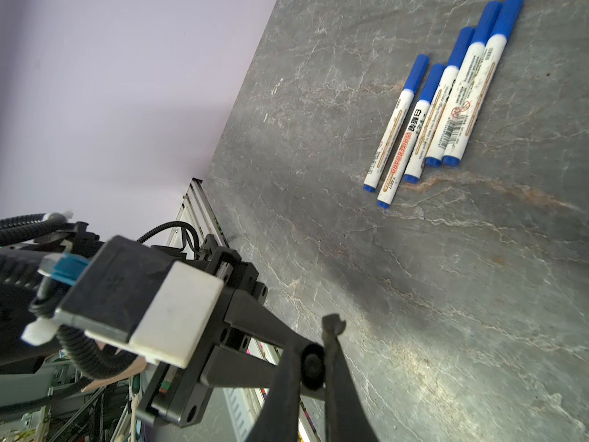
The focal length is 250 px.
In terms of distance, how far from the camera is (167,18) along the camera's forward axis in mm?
489

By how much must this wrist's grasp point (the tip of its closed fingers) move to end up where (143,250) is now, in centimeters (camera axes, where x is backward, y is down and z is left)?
(-0.3, -3.7, 6.3)

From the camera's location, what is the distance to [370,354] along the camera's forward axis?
0.789ft

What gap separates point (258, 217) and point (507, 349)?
0.346 meters

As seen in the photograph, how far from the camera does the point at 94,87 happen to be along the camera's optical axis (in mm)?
502

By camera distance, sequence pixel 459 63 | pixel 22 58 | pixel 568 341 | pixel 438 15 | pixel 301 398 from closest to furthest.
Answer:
pixel 301 398 → pixel 568 341 → pixel 459 63 → pixel 438 15 → pixel 22 58

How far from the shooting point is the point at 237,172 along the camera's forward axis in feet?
1.670

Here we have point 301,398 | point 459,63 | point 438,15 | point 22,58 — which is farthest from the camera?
point 22,58

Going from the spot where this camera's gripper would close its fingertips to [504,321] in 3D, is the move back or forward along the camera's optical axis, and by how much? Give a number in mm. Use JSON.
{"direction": "forward", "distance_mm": 74}

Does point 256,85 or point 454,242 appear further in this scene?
point 256,85

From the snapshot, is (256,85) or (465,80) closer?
(465,80)

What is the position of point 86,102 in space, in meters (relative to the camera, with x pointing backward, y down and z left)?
(-0.510, -0.219, 0.408)

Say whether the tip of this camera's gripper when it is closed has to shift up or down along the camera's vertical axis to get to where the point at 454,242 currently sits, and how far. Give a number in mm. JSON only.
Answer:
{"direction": "up", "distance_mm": 31}

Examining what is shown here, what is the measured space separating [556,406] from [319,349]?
0.175m

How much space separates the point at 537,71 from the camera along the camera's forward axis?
175mm

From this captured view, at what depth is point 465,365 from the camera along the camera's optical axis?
0.183m

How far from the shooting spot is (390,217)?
0.247 metres

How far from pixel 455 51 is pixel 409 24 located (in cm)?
8.4

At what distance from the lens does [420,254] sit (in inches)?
8.65

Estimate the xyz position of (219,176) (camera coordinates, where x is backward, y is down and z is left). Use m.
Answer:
(-0.569, -0.094, 0.167)

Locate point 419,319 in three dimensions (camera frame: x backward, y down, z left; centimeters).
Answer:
(-21.2, 8.1, -10.9)

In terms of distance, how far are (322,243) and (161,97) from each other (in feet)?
1.618

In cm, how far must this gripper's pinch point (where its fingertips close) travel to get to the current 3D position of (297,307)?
23.6

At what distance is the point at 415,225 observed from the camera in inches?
8.96

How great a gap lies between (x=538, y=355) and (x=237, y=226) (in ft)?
1.375

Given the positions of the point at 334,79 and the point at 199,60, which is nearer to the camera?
the point at 334,79

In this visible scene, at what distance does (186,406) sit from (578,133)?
29.6cm
